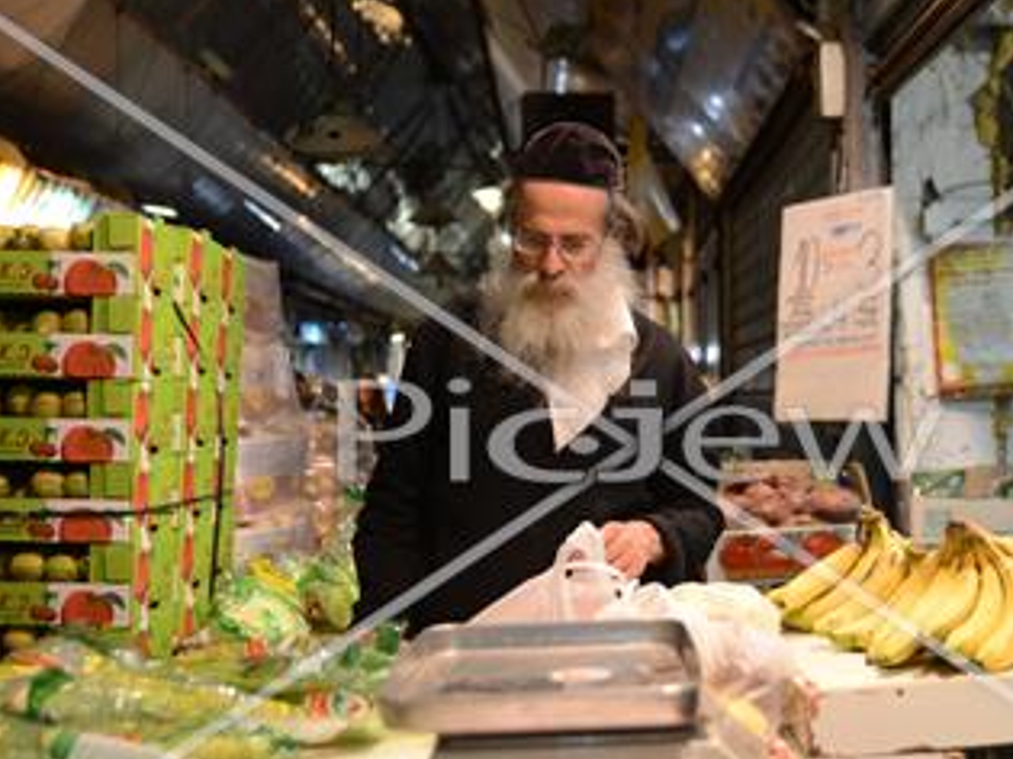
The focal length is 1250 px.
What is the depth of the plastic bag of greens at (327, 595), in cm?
310.8
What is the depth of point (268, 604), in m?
2.85
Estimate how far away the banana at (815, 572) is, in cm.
247.9
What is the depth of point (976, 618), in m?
2.08
